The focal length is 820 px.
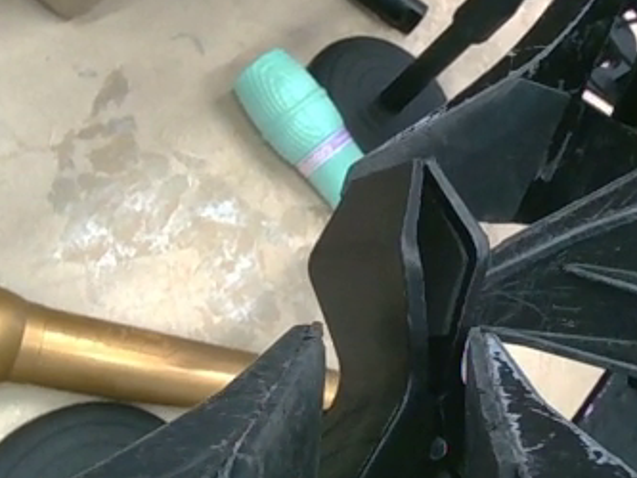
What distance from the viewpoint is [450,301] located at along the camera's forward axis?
142 millimetres

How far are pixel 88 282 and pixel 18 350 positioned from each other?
0.069 meters

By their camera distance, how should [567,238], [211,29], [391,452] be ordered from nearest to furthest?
[391,452] → [567,238] → [211,29]

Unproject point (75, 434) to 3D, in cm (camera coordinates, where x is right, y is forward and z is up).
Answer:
(-10.6, 38.7, -8.7)

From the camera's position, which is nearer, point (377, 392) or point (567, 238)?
point (377, 392)

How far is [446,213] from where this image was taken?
0.145 metres

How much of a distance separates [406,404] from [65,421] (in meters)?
0.289

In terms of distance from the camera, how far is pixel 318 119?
1.557 feet

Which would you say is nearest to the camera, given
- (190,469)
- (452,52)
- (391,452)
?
(190,469)

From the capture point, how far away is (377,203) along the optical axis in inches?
6.08

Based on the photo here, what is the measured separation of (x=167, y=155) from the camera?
470 millimetres

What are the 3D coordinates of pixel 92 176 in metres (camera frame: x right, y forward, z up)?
(-0.115, 0.447, 0.033)

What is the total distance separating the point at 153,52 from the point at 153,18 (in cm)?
2.4

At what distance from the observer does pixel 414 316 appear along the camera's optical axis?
139 millimetres

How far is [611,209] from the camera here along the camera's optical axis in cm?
19.6

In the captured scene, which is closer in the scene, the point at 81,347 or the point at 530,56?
the point at 530,56

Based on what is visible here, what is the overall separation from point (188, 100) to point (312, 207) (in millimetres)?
95

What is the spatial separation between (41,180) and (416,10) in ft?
0.914

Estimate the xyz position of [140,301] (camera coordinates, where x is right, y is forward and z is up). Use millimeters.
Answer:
(-88, 433, -31)

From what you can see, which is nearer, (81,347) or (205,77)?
(81,347)

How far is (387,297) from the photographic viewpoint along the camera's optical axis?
5.70 inches

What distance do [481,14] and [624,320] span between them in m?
0.270

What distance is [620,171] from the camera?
0.254 meters
